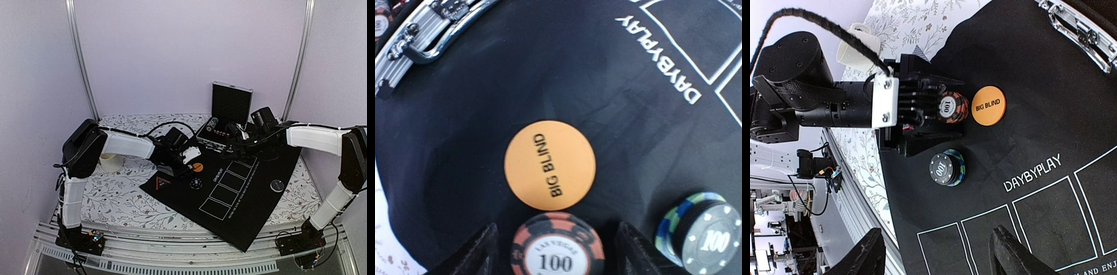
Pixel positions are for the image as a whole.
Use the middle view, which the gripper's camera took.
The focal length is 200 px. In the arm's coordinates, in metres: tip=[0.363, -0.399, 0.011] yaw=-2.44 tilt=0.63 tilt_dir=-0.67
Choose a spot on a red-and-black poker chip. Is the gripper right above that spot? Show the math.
Red-and-black poker chip: at (557, 252)
Going straight down, the gripper lands at: (557, 233)
Gap right in the image ≈ 0.004 m
Gap up in the image ≈ -0.001 m
Image right, in the arm's axes = (cos(yaw), sin(yaw)) = (cos(-2.44), sin(-2.44)) = (-0.764, -0.645)
Image up, in the arm's axes = (-sin(yaw), cos(yaw)) = (0.645, -0.764)
Move = gap right · image right + gap up · image up = 0.004 · (-0.764, -0.645) + (-0.001) · (0.645, -0.764) = (-0.004, -0.002) m
New position = tip + move = (0.363, -0.399) + (-0.004, -0.002) = (0.359, -0.401) m
Distance to move = √((-0.004)² + (-0.002)²) = 0.004 m
Lined up (within 0.02 m)? 0.004 < 0.02, so yes
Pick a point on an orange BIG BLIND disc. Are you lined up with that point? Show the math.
Orange BIG BLIND disc: at (549, 166)
Going straight down, the gripper lands at: (557, 233)
Gap right in the image ≈ -0.004 m
Gap up in the image ≈ 0.036 m
Image right, in the arm's axes = (cos(yaw), sin(yaw)) = (cos(-2.44), sin(-2.44)) = (-0.764, -0.645)
Image up, in the arm's axes = (-sin(yaw), cos(yaw)) = (0.645, -0.764)
Move = gap right · image right + gap up · image up = -0.004 · (-0.764, -0.645) + 0.036 · (0.645, -0.764) = (0.026, -0.025) m
New position = tip + move = (0.363, -0.399) + (0.026, -0.025) = (0.389, -0.424) m
Distance to move = √(0.026² + (-0.025)²) = 0.036 m
Lined up (within 0.02 m)? 0.036 ≥ 0.02, so no
